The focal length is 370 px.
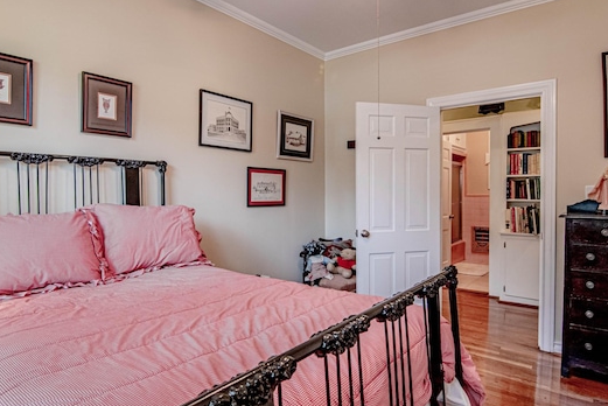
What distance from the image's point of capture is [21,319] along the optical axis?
1.28 meters

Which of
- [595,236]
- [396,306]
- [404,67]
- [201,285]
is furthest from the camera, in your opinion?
[404,67]

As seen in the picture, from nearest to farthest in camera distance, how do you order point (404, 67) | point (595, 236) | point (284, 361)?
point (284, 361), point (595, 236), point (404, 67)

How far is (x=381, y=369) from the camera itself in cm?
111

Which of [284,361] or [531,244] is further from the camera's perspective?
[531,244]

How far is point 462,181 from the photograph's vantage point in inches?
297

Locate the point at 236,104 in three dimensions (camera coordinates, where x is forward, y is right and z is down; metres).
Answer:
(3.28, -0.59, -0.85)

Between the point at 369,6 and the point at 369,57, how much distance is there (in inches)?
30.9

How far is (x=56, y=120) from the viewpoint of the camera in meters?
2.19

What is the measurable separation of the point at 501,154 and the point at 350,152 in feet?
6.66

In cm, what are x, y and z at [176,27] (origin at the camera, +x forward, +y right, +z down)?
(284, -95, -131)

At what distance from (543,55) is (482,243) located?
4851mm

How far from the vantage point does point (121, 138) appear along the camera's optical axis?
2502 millimetres

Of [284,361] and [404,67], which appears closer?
[284,361]

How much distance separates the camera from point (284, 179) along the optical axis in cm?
375

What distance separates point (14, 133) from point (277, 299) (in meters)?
1.71

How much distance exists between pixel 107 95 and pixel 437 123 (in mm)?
2714

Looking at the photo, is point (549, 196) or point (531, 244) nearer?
point (549, 196)

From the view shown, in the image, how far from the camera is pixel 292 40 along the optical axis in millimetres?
3832

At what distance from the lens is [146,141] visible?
2.64 meters

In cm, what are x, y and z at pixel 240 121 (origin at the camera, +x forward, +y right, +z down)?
(332, -56, -71)

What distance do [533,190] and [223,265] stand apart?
377 cm

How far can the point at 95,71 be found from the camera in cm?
236
